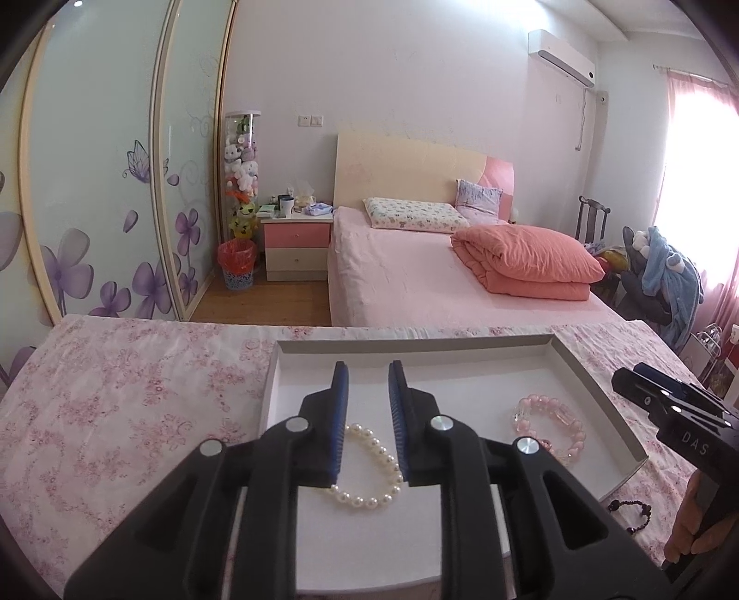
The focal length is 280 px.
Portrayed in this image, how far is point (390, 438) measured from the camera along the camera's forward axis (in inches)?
8.18

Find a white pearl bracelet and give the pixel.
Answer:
(374,476)

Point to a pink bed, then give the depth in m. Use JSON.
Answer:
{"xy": [439, 277], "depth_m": 1.204}

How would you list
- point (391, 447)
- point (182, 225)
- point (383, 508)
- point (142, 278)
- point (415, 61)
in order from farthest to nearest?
1. point (415, 61)
2. point (182, 225)
3. point (142, 278)
4. point (391, 447)
5. point (383, 508)

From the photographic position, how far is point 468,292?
1.114 m

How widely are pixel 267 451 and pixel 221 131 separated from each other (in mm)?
2179

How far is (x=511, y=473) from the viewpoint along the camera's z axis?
0.200 ft

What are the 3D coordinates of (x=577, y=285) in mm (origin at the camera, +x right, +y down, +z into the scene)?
(1019, -79, 1113)

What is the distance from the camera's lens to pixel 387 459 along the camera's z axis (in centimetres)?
18.4

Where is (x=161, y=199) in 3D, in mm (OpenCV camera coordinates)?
(-977, -480, 1014)

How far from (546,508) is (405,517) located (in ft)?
0.481

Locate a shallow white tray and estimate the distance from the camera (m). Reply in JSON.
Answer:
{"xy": [477, 392], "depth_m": 0.258}

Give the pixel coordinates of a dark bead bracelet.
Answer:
(633,513)

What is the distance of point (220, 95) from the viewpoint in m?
1.408

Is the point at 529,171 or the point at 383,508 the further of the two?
the point at 529,171

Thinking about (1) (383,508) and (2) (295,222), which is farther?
(2) (295,222)

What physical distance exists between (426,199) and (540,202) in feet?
4.150

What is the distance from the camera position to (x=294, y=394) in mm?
235

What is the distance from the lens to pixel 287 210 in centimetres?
173.5

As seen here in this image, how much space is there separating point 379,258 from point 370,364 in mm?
1061

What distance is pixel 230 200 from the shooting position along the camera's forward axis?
174.3cm
